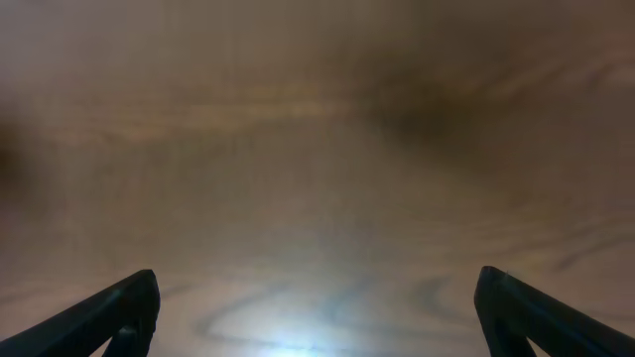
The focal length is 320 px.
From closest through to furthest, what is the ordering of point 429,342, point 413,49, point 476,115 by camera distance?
1. point 429,342
2. point 476,115
3. point 413,49

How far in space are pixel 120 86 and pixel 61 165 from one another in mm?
128

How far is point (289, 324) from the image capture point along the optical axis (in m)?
0.33

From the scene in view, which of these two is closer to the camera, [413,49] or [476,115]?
[476,115]

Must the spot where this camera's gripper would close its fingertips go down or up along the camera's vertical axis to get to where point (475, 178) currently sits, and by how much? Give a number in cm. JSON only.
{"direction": "up", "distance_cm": 3.3}

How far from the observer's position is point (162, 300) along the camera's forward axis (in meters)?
0.36

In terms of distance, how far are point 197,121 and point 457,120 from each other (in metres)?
0.30

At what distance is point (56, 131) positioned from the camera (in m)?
0.43

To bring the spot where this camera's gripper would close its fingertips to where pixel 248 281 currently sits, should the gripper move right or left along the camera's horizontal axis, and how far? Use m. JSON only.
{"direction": "left", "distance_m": 0.071}

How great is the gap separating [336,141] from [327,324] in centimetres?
19.3

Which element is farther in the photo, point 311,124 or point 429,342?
point 311,124

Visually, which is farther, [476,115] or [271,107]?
[271,107]

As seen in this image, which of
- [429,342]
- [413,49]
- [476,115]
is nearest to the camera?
[429,342]

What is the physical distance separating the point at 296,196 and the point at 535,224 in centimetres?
24.1

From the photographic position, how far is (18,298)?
1.271 ft

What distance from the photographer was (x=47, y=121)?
0.43m

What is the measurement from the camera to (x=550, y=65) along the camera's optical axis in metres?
0.34

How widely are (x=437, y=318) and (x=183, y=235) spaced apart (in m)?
0.28

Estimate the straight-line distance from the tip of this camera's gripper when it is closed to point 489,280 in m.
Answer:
0.05

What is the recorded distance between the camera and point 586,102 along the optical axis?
32.6 centimetres

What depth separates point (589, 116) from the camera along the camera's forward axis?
32.3 cm

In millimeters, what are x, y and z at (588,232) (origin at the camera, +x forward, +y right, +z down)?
(302, 260, 53)

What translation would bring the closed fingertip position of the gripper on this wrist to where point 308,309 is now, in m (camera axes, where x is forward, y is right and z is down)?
(0.235, -0.007, 0.102)

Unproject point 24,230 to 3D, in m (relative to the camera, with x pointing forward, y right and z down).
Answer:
(0.406, -0.369, 0.068)

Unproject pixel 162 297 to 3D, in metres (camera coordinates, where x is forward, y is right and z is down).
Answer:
(0.358, -0.171, 0.134)

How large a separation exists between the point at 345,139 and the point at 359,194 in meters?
0.06

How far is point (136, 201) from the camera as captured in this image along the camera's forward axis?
387 mm
